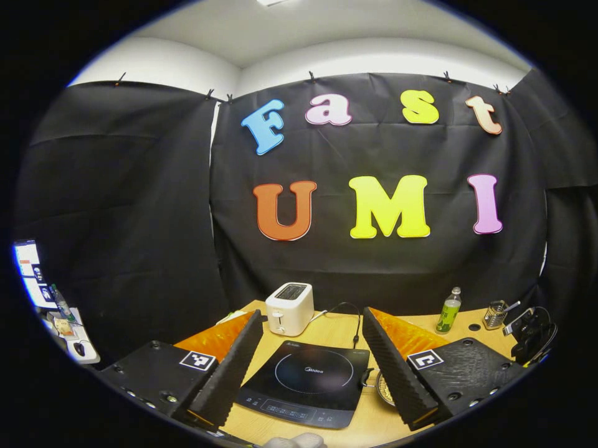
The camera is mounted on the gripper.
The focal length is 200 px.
Pixel column 439, row 134 nearer to the lens than the bottle located at column 450, row 310?
No.
what depth is the toaster located at column 289, row 308 at
In m, please. Digits only.
0.557
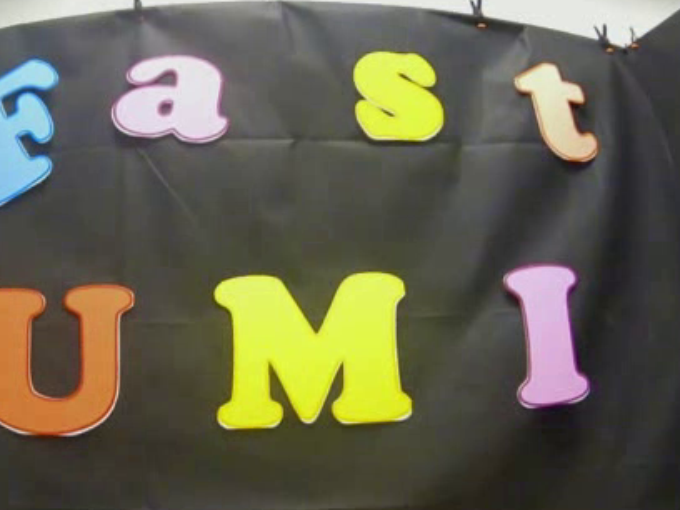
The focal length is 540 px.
Pixel column 14, row 369 nearer to the lens than pixel column 569, row 324?
Yes.
what depth is pixel column 187, row 124 at
In m, please. Digits only.
0.966
